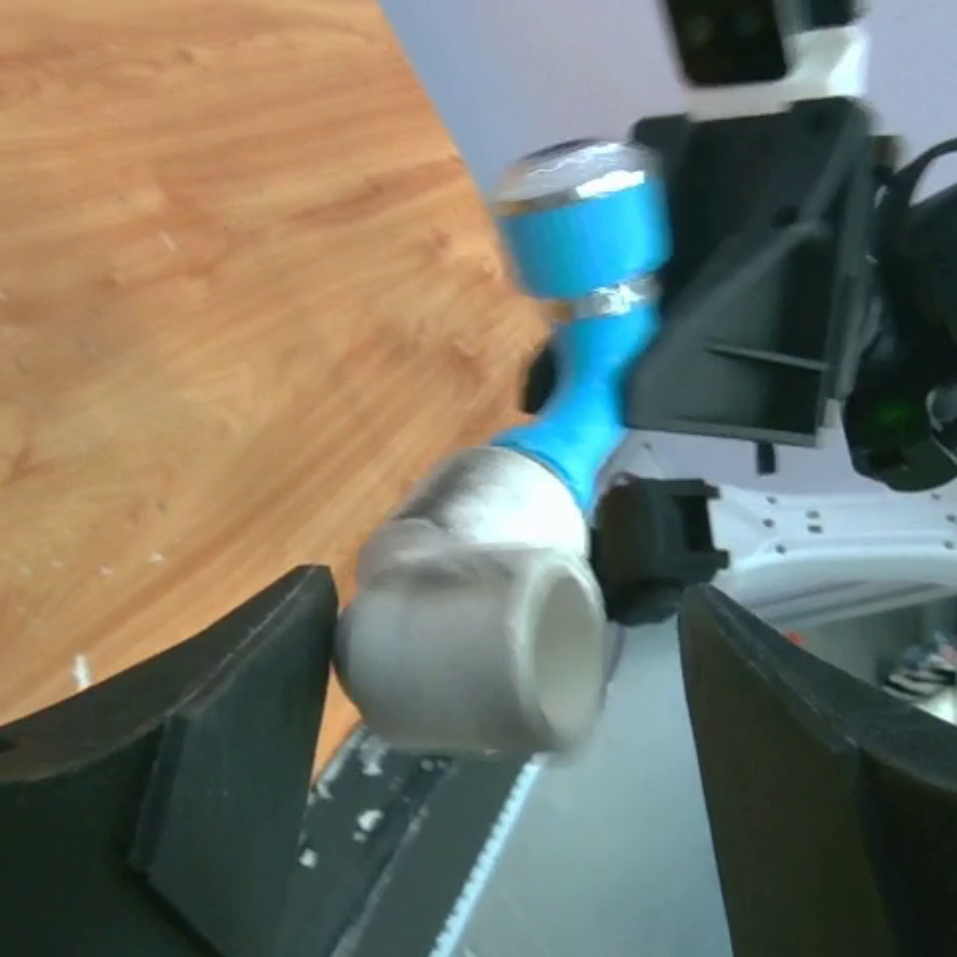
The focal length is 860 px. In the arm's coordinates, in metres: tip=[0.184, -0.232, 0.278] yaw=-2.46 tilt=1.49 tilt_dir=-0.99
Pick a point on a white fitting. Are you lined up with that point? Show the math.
White fitting: at (473, 619)
Going straight down, the gripper lands at: (505, 594)
Offset right in the picture ≈ -0.010 m
Offset up in the picture ≈ -0.010 m
Picture right, in the arm's axes = (cos(yaw), sin(yaw)) = (cos(-2.46), sin(-2.46)) = (-0.777, -0.630)
Picture up, in the arm's axes = (-sin(yaw), cos(yaw)) = (0.630, -0.777)
Move = offset right × picture right + offset up × picture up = -0.010 × (-0.777, -0.630) + (-0.010) × (0.630, -0.777) = (0.001, 0.014) m
Goal = tip + move = (0.184, -0.232) + (0.001, 0.014) = (0.185, -0.218) m
Distance to move = √(0.001² + 0.014²) = 0.014 m
Lined up (within 0.02 m)? 0.014 < 0.02, so yes
